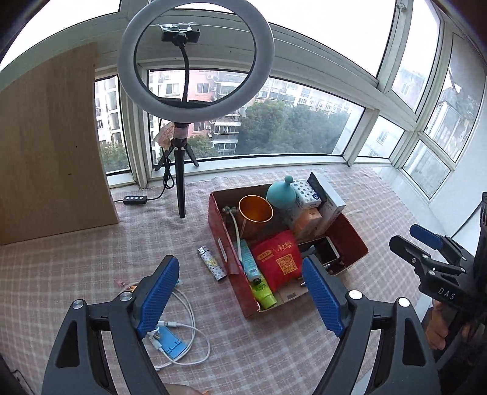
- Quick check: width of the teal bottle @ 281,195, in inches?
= 2.4
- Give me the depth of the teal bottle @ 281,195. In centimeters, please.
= 38.1
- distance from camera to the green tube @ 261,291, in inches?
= 12.9
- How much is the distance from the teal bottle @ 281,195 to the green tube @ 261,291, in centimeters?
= 19.7
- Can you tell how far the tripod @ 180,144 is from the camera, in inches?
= 14.3
